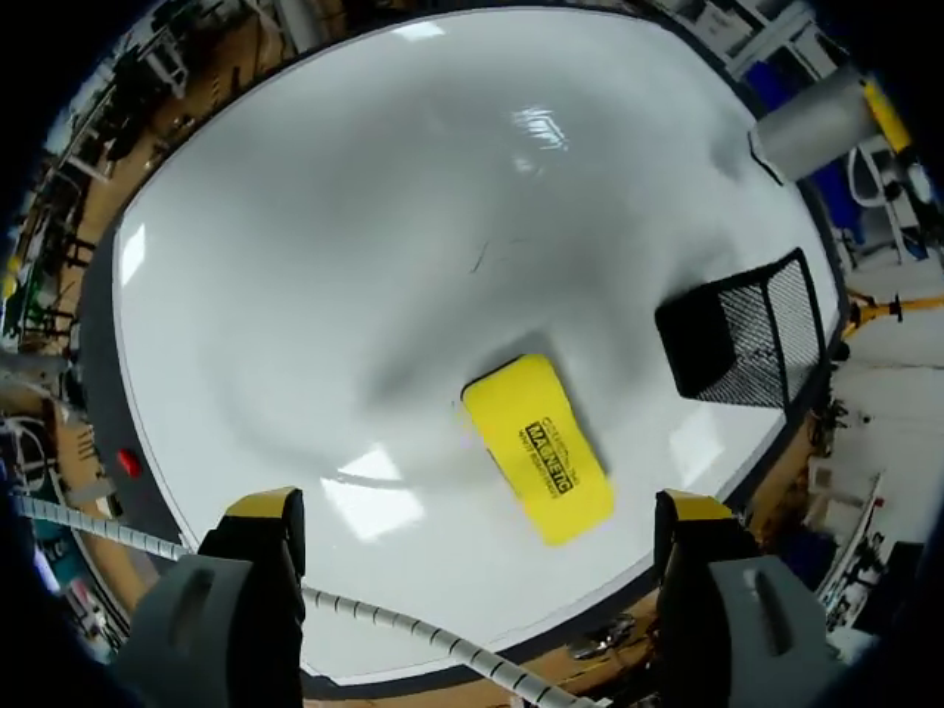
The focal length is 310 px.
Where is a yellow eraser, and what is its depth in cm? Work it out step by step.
Position in the image: (519, 406)
Opposite edges: (502, 470), (580, 431)
Span in pixels = √((580 - 502)² + (470 - 431)²) = 87 px
Actual span ≈ 4.6 cm
Distance from the camera = focal length · actual span / span in pixels = 310 · 4.6 / 87 = 16.4 cm
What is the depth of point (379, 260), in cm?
17.5
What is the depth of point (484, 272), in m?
0.181
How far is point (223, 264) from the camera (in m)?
0.164
